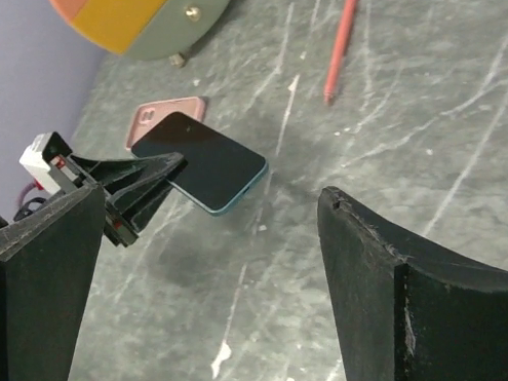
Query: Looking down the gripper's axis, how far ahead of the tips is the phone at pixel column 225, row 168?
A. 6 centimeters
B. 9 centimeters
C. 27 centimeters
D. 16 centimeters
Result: D
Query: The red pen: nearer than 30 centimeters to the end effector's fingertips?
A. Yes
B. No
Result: B
